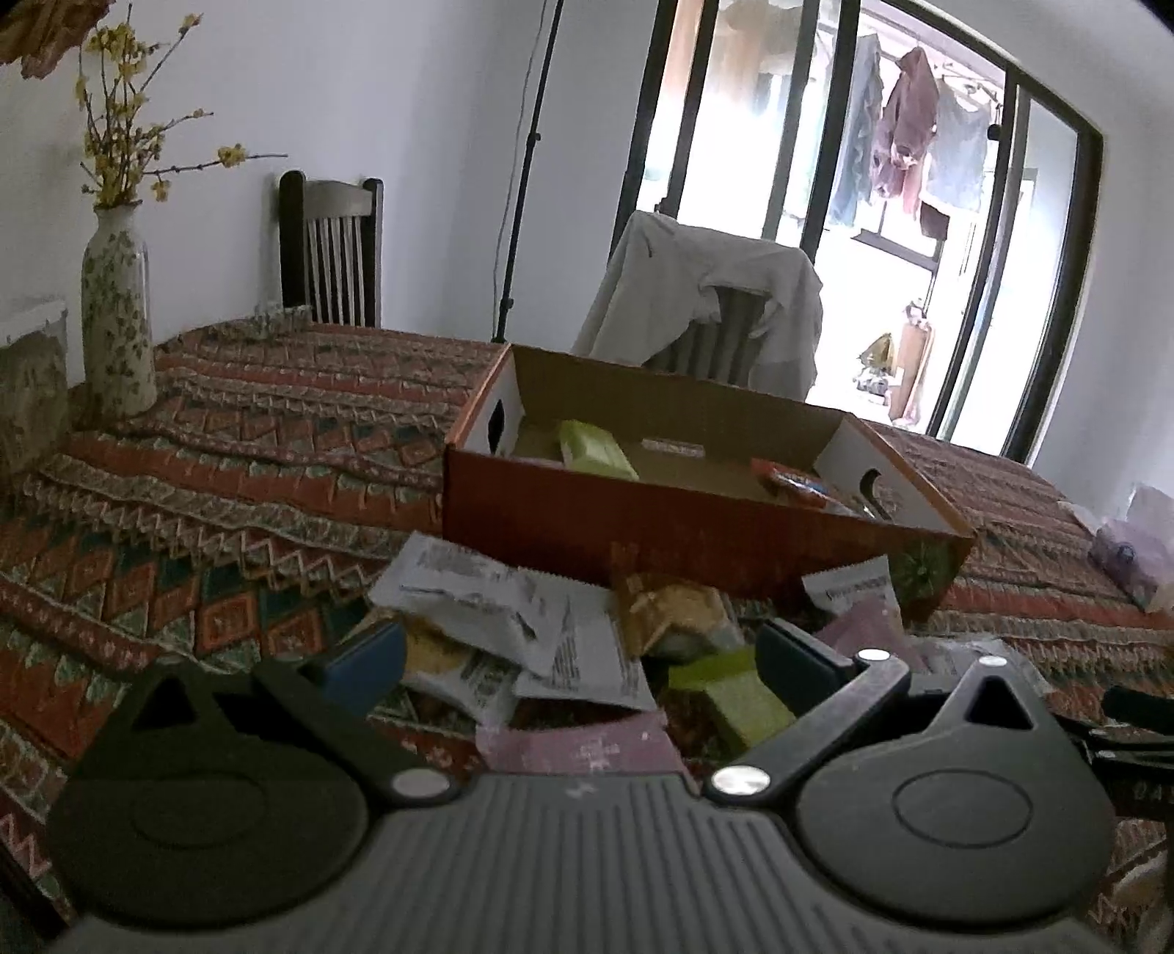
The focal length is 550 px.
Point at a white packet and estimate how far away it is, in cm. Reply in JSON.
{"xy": [486, 604], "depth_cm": 22.2}
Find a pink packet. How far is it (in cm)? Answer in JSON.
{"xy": [633, 746], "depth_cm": 18.0}
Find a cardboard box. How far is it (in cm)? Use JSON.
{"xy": [698, 518], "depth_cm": 27.6}
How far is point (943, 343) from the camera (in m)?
3.281
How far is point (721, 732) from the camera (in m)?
0.204
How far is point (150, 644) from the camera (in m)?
0.190
